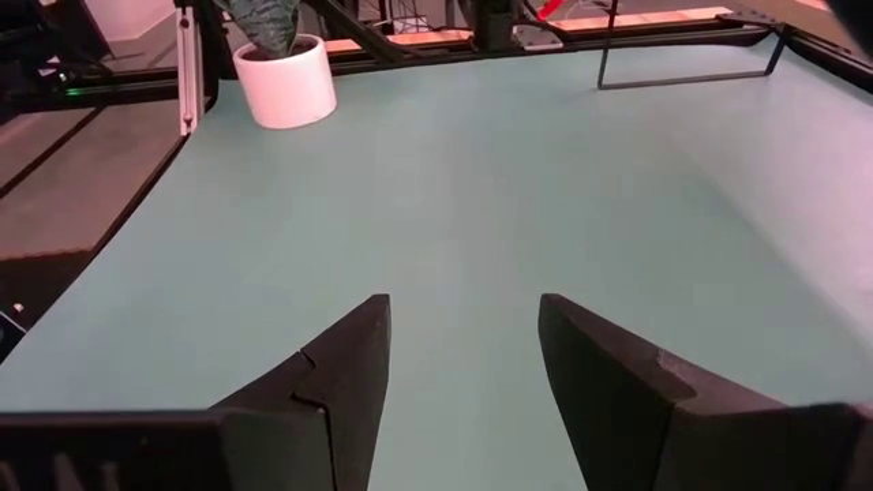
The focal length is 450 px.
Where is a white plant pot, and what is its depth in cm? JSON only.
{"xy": [289, 82], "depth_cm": 46.2}
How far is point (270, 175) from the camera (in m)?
0.42
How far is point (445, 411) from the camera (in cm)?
23.3
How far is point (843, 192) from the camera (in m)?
0.34
